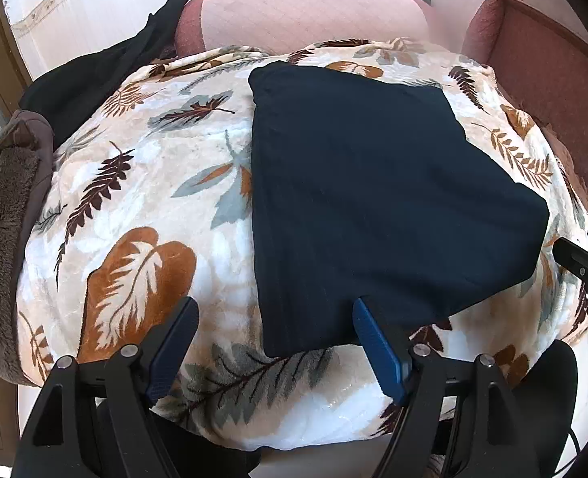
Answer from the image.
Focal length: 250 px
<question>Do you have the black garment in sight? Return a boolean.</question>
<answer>true</answer>
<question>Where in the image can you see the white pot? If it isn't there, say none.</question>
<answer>none</answer>
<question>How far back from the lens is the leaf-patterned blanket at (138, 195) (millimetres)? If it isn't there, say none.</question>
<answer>I'd say 232 mm.</answer>
